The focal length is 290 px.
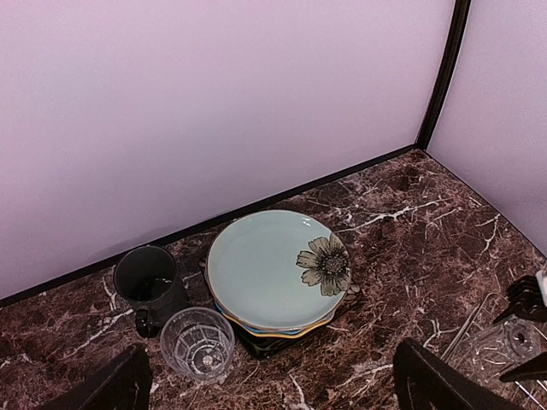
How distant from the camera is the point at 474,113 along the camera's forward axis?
609mm

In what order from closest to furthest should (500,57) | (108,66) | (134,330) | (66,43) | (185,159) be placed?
1. (66,43)
2. (108,66)
3. (134,330)
4. (185,159)
5. (500,57)

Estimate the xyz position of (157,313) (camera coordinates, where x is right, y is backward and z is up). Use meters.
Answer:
(-0.142, -0.348, -0.141)

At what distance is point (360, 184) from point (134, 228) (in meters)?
0.47

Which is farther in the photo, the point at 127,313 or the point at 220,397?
the point at 127,313

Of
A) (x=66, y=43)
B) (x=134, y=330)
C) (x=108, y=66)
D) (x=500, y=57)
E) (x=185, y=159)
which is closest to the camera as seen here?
(x=66, y=43)

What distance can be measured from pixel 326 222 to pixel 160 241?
1.017 ft

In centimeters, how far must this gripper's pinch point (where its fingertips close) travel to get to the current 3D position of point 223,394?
30.2

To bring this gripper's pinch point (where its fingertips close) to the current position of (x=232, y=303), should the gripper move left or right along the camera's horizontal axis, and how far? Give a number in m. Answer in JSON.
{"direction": "left", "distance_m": 0.044}

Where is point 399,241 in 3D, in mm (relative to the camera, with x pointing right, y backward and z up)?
(248, -506, -65)

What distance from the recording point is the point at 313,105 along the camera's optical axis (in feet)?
1.68

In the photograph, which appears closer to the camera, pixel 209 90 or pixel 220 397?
pixel 220 397

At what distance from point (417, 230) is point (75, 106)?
610 millimetres

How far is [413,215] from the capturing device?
0.55 m

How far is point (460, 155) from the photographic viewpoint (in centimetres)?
69.8

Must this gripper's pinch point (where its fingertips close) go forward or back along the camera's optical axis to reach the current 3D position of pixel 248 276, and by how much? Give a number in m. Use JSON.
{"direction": "forward", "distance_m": 0.294}

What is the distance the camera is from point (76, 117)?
31.6 centimetres

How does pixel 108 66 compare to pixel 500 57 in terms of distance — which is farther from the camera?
pixel 500 57

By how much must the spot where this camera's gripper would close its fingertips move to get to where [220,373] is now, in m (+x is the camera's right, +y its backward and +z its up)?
(-0.063, -0.245, -0.165)

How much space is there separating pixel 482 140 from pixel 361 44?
0.44 meters

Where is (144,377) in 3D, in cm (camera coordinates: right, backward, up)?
(-4.4, -8.6, -6.1)

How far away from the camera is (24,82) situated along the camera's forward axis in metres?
0.25

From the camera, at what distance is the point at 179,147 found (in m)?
0.43

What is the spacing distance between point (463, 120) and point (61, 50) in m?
0.88

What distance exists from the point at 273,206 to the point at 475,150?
0.58 meters

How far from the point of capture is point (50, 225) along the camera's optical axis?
0.38 meters

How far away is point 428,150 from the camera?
79.3cm
